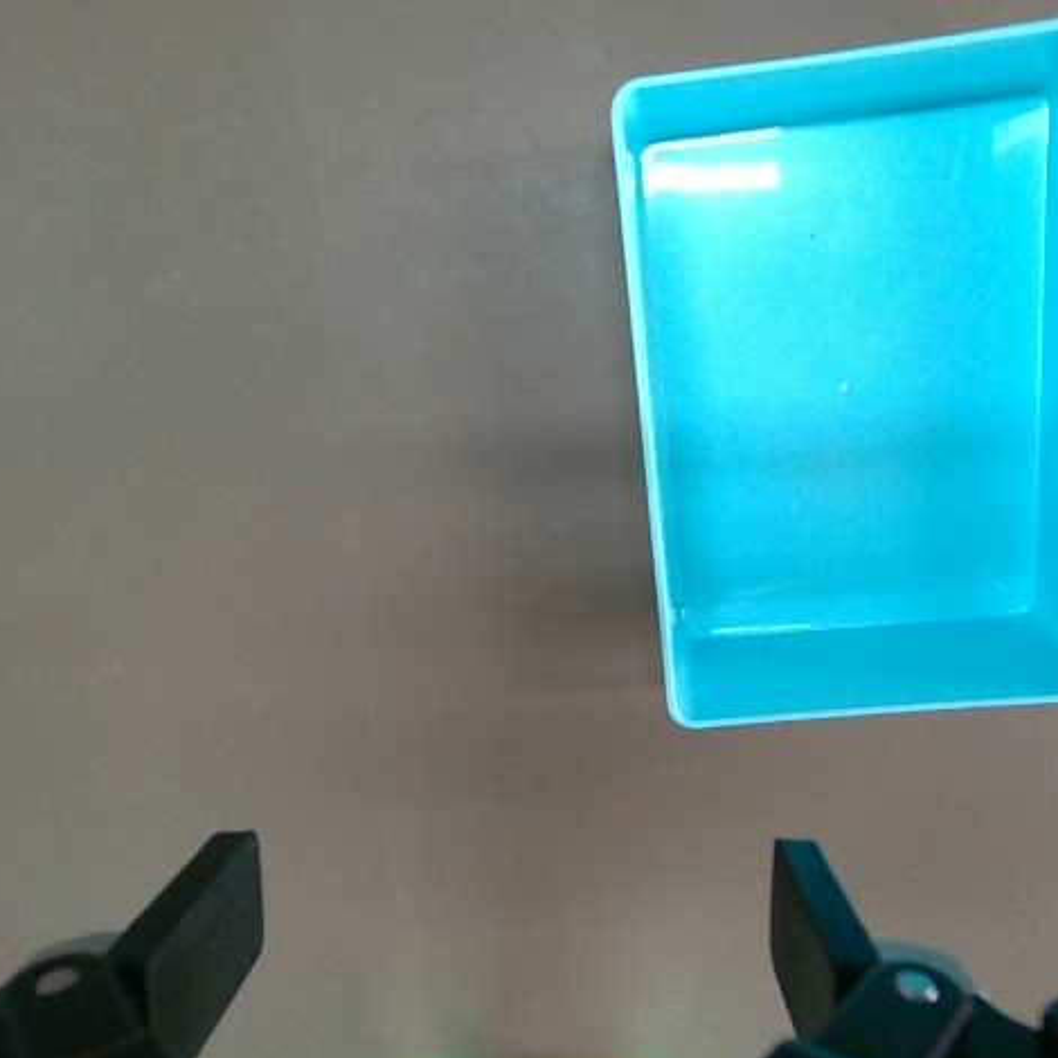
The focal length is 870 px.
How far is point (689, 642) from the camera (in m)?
0.555
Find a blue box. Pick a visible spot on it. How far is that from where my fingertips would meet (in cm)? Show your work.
Where the fingertips would meet: pixel (524, 860), depth: about 16.4 cm
Blue box: pixel (899, 246), depth: about 48.4 cm
Forward = object depth - fingertip depth = 48.4 - 16.4 = 32.0 cm
Right of the fingertips: about 18.8 cm
Down from the fingertips: about -22.6 cm
Total distance = sqrt(forward^2 + right^2 + down^2) = sqrt(32.0^2 + 18.8^2 + (-22.6)^2) = 43.5 cm
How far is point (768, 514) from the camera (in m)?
0.533
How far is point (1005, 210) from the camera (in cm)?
47.4
